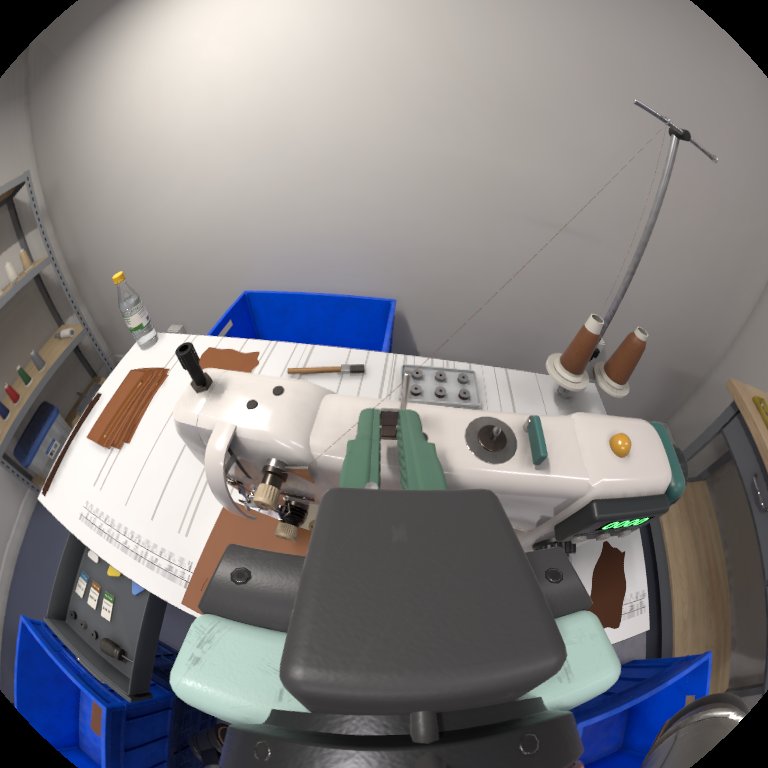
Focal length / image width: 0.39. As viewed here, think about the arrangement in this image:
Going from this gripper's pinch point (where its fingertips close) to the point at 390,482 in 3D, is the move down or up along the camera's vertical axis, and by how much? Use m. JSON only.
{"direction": "down", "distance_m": 0.044}

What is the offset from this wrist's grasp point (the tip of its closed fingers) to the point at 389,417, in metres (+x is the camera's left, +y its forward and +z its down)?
(0.000, -0.006, -0.004)

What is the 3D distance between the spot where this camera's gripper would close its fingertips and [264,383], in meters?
0.10

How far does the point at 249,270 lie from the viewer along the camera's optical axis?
1.00 m

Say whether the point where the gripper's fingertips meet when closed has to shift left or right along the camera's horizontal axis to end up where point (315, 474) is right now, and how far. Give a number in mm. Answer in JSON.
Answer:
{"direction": "left", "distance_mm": 51}

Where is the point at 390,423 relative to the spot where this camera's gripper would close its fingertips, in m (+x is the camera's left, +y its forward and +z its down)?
(-0.001, -0.002, 0.000)

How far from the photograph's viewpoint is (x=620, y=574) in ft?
0.97

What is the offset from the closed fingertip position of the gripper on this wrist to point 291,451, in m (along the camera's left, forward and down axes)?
(0.063, 0.016, 0.022)

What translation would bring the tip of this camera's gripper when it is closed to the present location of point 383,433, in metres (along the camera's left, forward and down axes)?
(0.003, 0.005, 0.007)

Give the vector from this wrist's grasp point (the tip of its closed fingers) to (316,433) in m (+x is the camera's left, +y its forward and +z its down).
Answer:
(0.048, 0.027, 0.012)

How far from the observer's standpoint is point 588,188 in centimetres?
61.2

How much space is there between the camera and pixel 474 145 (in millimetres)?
611

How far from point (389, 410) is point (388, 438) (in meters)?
0.03

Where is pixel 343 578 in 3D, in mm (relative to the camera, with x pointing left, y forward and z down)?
(5, 30, 23)

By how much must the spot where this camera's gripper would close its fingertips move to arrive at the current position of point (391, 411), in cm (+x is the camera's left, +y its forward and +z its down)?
(-0.1, -1.0, -0.7)

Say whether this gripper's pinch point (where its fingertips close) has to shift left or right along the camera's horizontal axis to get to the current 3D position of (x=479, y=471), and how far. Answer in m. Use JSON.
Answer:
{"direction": "right", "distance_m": 0.060}

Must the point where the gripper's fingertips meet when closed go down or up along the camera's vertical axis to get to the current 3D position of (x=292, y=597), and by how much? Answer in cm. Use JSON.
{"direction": "down", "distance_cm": 1.9}

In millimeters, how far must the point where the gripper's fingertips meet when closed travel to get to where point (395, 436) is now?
13
